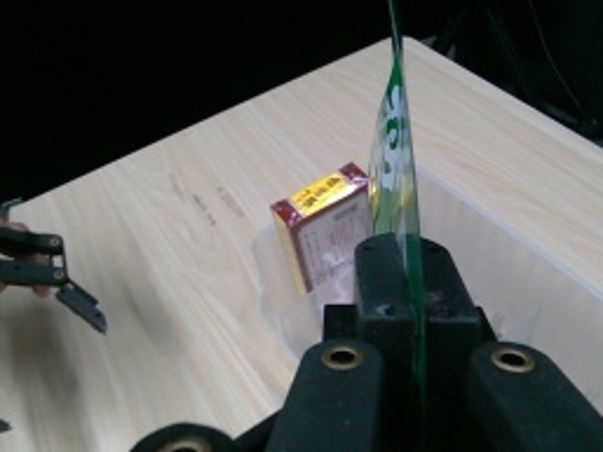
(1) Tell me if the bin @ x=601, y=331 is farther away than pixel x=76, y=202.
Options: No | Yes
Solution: No
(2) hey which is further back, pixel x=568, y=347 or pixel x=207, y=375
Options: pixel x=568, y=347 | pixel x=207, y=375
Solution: pixel x=207, y=375
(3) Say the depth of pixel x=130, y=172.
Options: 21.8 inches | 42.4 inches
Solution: 21.8 inches
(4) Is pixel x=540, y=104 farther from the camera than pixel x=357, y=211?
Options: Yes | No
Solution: Yes
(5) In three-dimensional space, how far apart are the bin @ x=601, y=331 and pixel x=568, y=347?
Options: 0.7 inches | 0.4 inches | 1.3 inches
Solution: 1.3 inches
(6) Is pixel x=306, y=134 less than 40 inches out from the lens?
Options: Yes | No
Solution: Yes
